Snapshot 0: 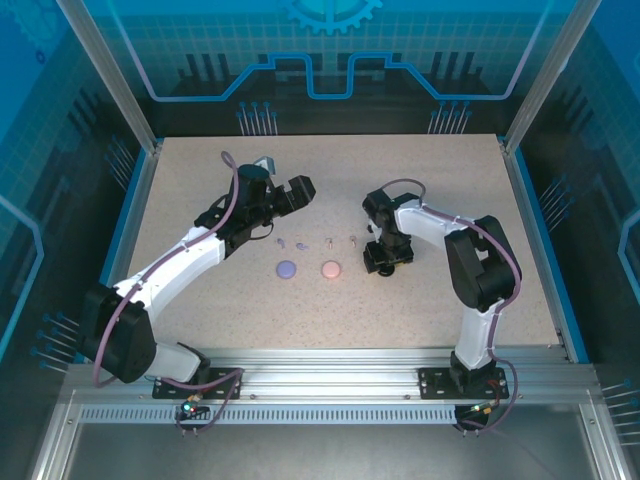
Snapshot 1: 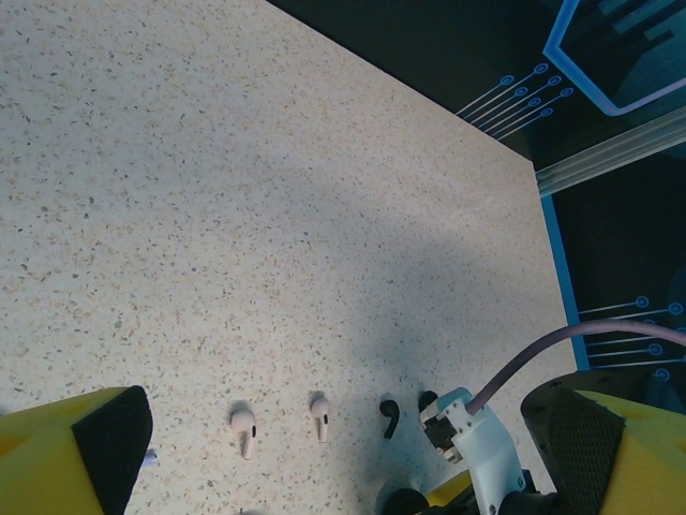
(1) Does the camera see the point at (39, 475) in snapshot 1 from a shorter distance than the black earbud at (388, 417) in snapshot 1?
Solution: Yes.
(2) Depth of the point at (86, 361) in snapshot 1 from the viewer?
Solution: Maybe 0.245 meters.
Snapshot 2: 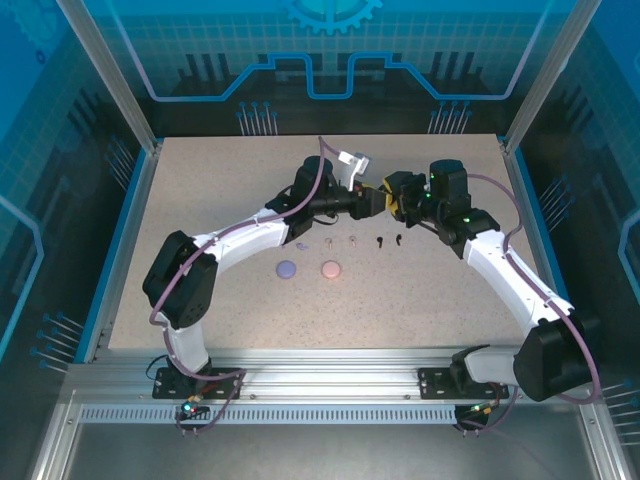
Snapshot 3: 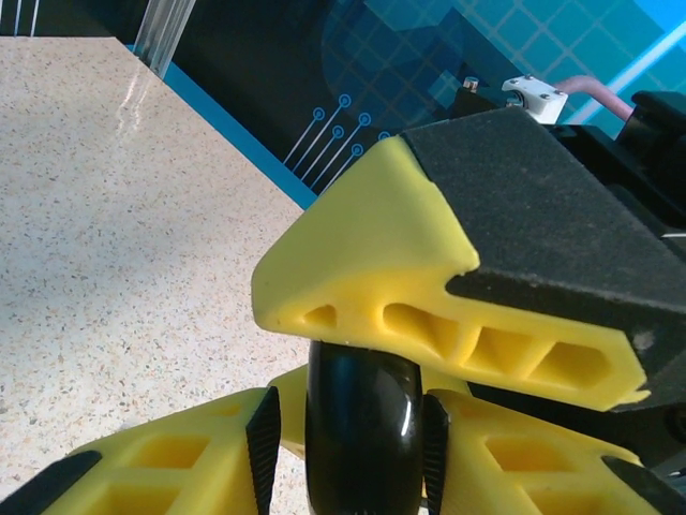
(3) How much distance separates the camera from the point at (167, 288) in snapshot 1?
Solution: 0.287 meters or so.
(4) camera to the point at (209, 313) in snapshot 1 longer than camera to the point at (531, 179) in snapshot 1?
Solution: No.
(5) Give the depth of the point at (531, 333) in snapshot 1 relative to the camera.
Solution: 0.580 meters or so.
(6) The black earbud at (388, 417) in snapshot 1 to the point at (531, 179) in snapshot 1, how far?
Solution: They're about 0.538 meters apart.
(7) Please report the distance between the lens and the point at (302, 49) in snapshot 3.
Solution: About 0.552 meters.
